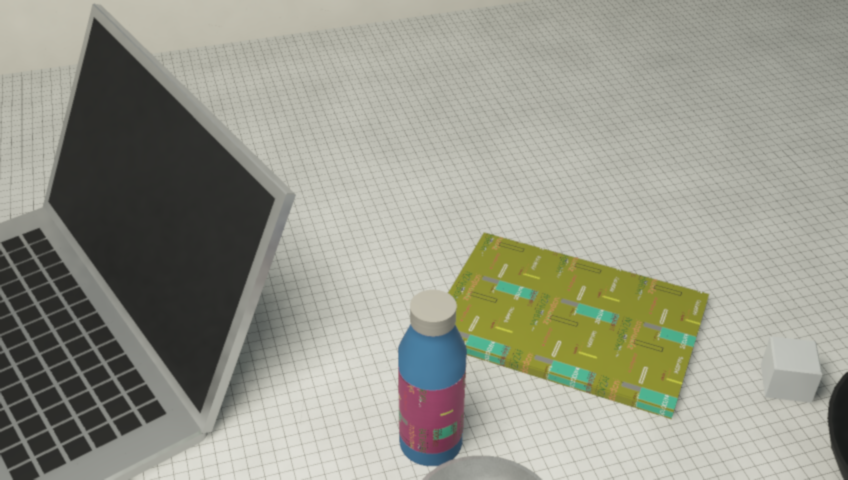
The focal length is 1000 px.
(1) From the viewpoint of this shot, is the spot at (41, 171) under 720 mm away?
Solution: No.
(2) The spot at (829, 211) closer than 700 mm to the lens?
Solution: No.
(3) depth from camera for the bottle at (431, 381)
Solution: 657 mm, roughly.
